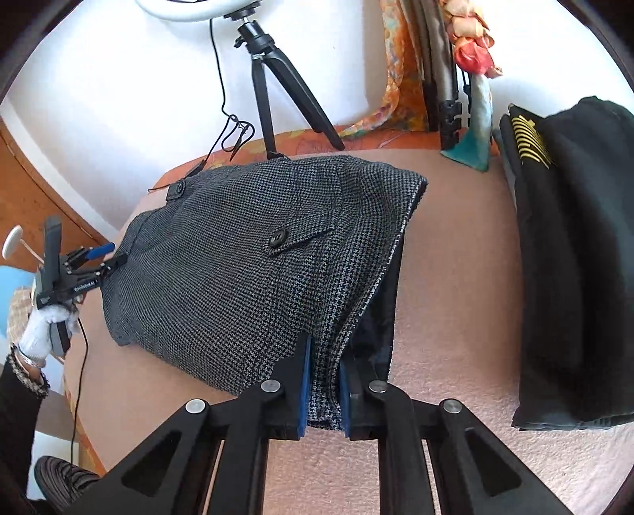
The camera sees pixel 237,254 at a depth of 19.7 cm.
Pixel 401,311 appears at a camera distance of 15.9 cm.
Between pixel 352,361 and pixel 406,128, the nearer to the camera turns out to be pixel 352,361.
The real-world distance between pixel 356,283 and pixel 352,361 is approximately 4.6 cm.
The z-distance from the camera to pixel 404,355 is 14.4 cm.
